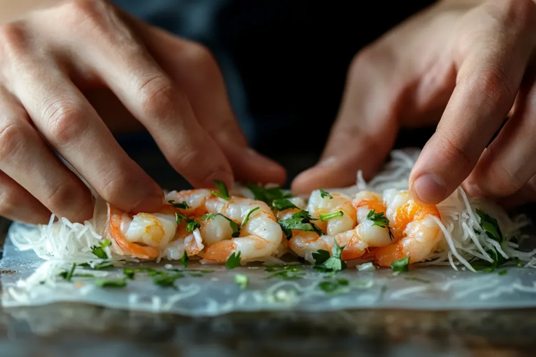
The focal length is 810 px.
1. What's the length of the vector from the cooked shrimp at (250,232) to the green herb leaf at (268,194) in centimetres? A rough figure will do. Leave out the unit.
5
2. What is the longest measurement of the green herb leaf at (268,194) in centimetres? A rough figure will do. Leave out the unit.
2
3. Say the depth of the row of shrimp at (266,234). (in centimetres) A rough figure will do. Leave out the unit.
33
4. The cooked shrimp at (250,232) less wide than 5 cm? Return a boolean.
true
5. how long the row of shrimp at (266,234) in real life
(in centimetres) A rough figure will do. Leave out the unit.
14
